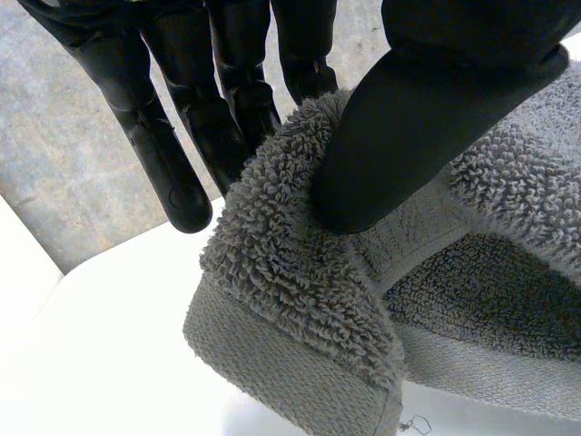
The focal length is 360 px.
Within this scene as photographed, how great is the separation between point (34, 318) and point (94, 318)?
14.2cm

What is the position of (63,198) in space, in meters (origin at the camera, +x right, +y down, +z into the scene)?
(-0.394, -0.039, 0.610)

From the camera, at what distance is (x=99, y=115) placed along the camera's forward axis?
58.3 centimetres

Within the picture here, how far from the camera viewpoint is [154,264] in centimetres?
51.8

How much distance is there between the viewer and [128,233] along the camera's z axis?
65.8 cm

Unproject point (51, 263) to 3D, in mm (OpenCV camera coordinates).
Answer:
(-418, 75, 614)

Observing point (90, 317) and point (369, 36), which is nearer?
point (90, 317)

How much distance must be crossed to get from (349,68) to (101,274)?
0.563 metres

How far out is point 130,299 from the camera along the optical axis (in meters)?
0.450

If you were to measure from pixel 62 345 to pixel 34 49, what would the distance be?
43.8 centimetres

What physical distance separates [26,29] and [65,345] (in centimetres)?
46.0

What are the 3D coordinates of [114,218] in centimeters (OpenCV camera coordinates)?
(-32.0, -0.5, 64.3)

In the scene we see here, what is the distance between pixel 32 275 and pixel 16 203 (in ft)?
0.436

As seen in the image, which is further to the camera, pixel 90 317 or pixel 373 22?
pixel 373 22

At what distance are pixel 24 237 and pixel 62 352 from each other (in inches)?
11.27

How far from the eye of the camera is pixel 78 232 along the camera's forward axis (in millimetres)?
634

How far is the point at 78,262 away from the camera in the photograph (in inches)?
25.42

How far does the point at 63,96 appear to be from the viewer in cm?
56.1

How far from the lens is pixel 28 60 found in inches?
21.04

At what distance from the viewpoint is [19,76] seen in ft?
1.765
